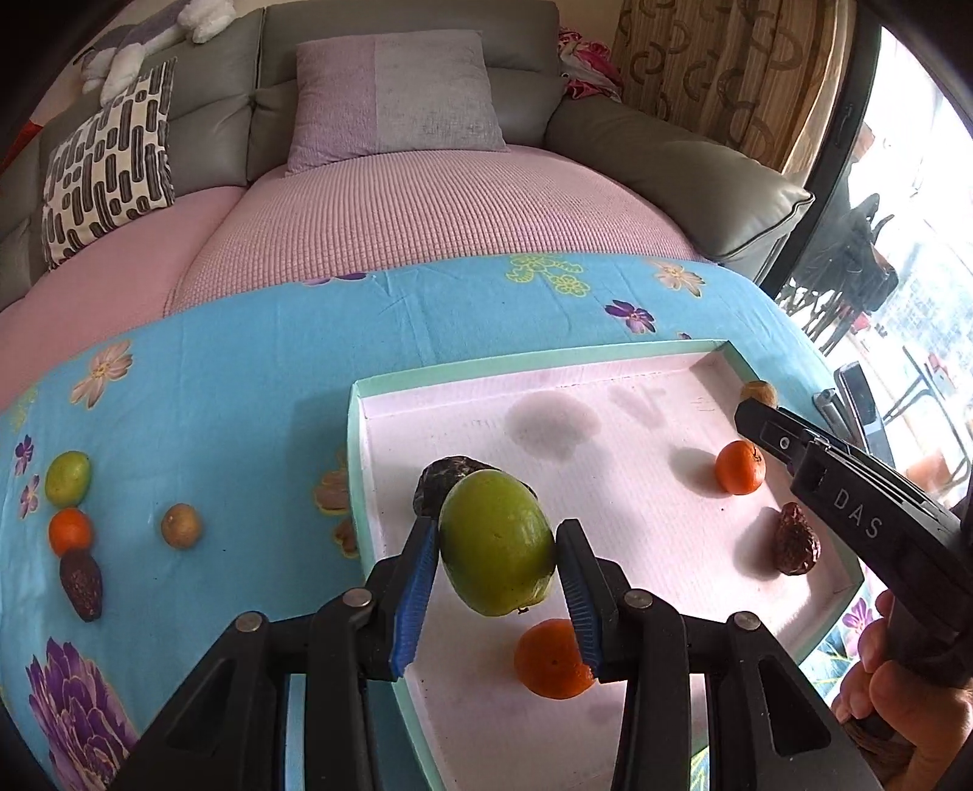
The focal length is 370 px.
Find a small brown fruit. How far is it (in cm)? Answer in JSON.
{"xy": [180, 526], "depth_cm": 14.1}
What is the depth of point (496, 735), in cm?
12.5
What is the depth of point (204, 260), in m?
0.317
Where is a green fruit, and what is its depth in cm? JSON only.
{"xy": [494, 531], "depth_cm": 11.1}
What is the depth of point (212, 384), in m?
0.210
